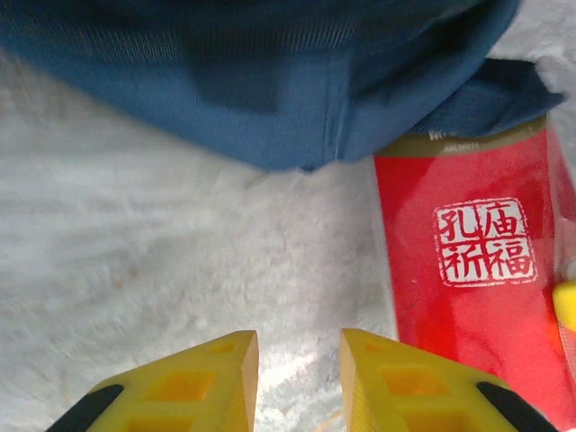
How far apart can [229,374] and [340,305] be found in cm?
12.9

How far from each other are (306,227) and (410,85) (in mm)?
85

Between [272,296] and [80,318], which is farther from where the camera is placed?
[272,296]

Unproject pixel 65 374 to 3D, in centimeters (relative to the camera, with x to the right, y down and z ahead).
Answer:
(-9.4, 6.5, 14.4)

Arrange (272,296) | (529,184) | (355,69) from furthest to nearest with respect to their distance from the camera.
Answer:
1. (272,296)
2. (529,184)
3. (355,69)

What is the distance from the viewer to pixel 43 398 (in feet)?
0.462

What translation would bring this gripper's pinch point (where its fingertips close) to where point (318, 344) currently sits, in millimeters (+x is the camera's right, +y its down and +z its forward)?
(12, 31, 89)

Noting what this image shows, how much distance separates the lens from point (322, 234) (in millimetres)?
190

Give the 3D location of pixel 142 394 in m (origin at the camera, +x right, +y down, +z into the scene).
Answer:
(-0.026, 0.031, 0.061)

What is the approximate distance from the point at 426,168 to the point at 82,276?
16.0 centimetres

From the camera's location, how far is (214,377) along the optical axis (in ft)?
0.224

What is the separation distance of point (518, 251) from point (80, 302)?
184mm

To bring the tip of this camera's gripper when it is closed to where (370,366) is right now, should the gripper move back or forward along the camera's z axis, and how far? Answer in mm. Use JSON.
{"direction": "back", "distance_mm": 24}

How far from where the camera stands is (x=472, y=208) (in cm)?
15.2

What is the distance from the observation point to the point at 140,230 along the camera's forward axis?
0.525 feet

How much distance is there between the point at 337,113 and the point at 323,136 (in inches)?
0.50

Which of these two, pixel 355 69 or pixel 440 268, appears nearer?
pixel 355 69

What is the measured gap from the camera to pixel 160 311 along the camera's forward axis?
6.26 inches

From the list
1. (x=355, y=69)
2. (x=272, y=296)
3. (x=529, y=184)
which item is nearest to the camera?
(x=355, y=69)

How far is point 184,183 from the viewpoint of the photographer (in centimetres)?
16.9

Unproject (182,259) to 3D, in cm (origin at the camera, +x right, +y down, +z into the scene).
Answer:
(-5.1, 2.0, 16.5)

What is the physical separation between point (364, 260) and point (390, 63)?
10.5 centimetres

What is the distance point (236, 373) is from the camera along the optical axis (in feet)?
0.222

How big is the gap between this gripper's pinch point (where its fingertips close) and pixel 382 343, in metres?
0.024

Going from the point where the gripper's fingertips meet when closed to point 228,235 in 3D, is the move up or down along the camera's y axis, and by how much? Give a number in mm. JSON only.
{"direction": "up", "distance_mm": 26}

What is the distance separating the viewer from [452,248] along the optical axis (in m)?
0.151
